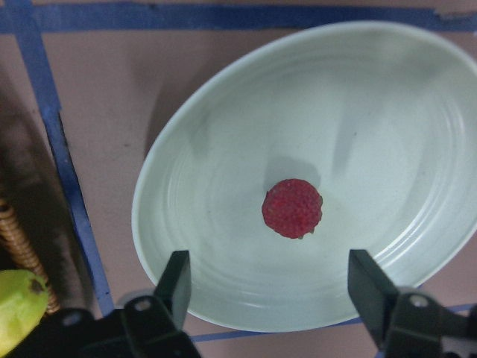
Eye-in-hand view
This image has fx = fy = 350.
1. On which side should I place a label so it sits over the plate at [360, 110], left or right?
right
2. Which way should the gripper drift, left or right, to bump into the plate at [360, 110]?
right
